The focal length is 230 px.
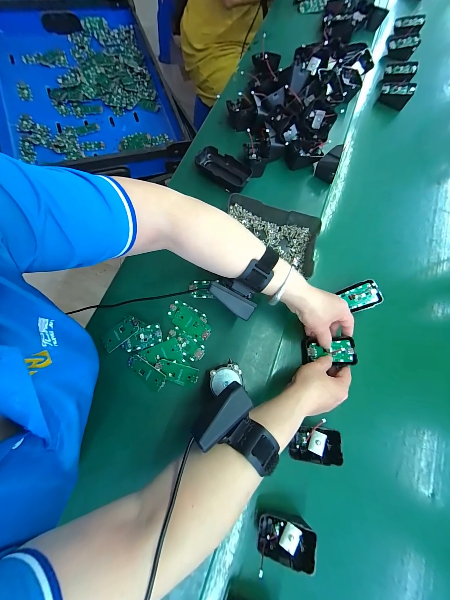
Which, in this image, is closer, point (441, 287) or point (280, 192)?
point (280, 192)

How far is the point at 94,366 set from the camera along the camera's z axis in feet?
0.963

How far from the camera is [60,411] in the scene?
0.819 feet

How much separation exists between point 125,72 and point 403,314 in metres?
1.161

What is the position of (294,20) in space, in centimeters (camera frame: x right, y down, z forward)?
(19.2, -76.7, 62.3)

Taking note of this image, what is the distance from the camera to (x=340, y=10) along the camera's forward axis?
0.564 metres

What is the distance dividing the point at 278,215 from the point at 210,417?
1.103 feet

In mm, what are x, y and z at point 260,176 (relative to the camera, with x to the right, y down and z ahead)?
(72, -249, 459)

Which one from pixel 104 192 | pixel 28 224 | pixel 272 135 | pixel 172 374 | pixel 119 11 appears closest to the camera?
pixel 28 224

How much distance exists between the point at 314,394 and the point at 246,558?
0.777 ft

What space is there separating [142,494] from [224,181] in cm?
47.3

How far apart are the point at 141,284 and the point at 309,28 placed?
32.89 inches

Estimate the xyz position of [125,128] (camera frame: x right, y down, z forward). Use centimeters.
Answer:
(-30.0, -51.5, 68.2)

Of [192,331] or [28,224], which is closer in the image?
[28,224]

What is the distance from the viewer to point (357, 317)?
0.795 meters

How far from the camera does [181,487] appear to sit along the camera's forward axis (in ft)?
0.683

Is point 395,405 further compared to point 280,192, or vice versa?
point 395,405

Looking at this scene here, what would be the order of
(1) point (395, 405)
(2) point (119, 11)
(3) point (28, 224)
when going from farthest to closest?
(2) point (119, 11) > (1) point (395, 405) > (3) point (28, 224)

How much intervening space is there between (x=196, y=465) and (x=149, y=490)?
51mm

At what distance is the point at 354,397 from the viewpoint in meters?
0.721

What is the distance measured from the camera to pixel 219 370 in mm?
319

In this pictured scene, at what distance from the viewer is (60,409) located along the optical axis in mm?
249

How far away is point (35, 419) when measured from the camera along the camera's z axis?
0.190 metres
